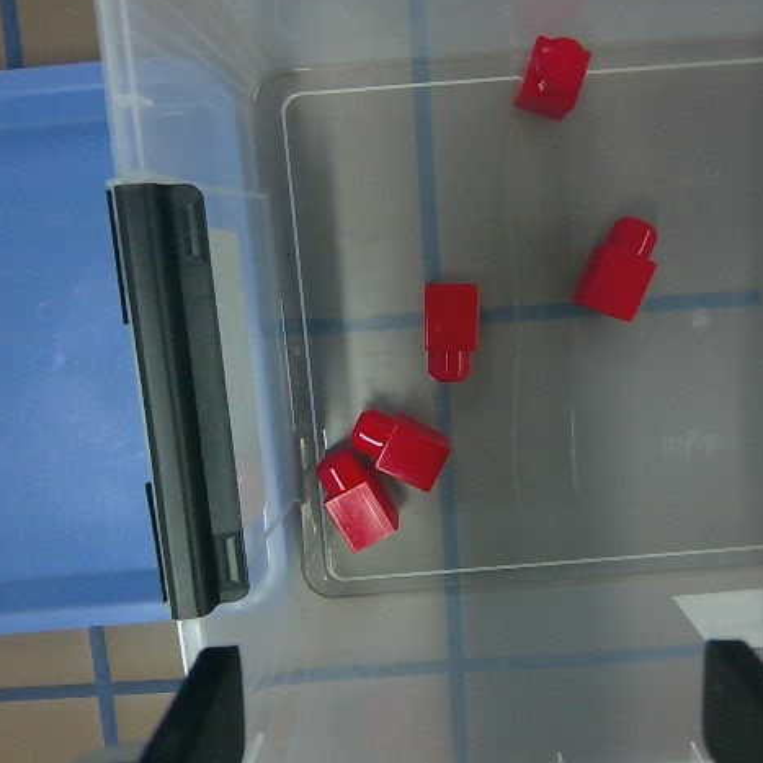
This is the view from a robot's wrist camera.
Prompt: Compute the real length of the red block at (410, 450). (in mm) Just the number.
Response: 55

Prompt: How far does the camera sit from the red block at (410, 450) in mm? Just the number.
Response: 440

Prompt: How far apart, point to point, are the handle at (156, 219) and the red block at (410, 450) in mm? Just the number.
Response: 206

Prompt: To pick up the red block at (410, 450), how wide is it across in mm? Just the number.
Response: 33

Prompt: narrower than 19 millimeters, the handle at (156, 219)? Yes or no?
Response: no

